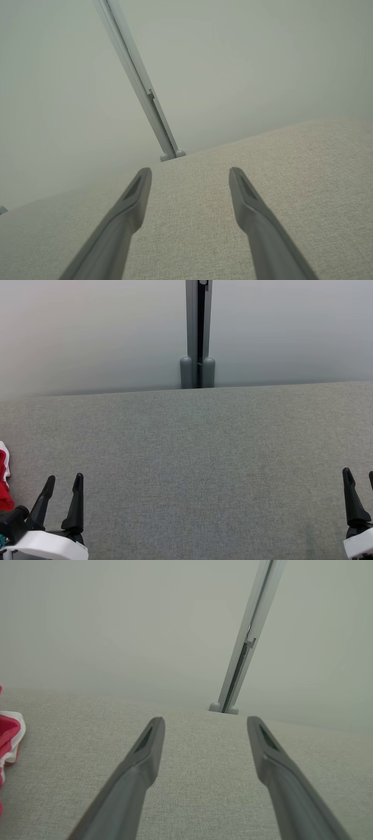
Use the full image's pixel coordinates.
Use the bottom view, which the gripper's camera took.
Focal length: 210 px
Operator: Depth estimate for pixel column 370, row 756, please. Use metres.
Robot: The depth is 0.428 m.
Operator: Between pixel column 32, row 795 and pixel column 83, row 665, what's closest to the camera?
Robot: Should be pixel column 32, row 795.
Operator: How far apart, point to point, are pixel column 83, row 665 and pixel column 13, row 770 (metres)?
Robot: Just about 0.546 m.
